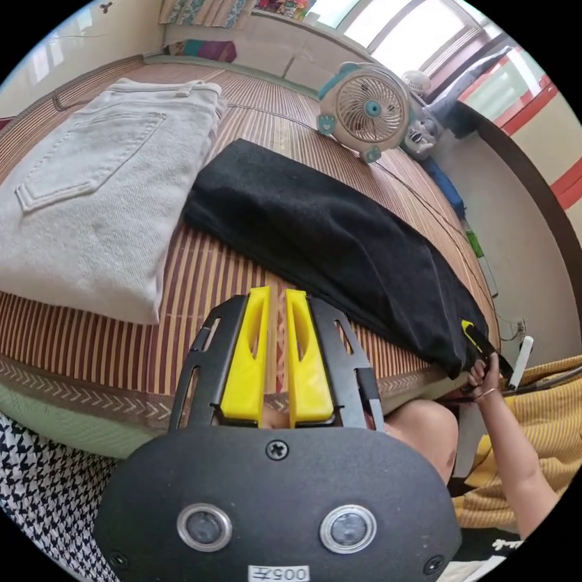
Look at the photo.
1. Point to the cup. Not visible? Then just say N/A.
N/A
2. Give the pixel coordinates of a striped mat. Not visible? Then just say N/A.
(222, 275)
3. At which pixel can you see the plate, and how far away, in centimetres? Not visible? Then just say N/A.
N/A
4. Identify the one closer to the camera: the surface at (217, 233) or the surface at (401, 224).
Looks like the surface at (217, 233).
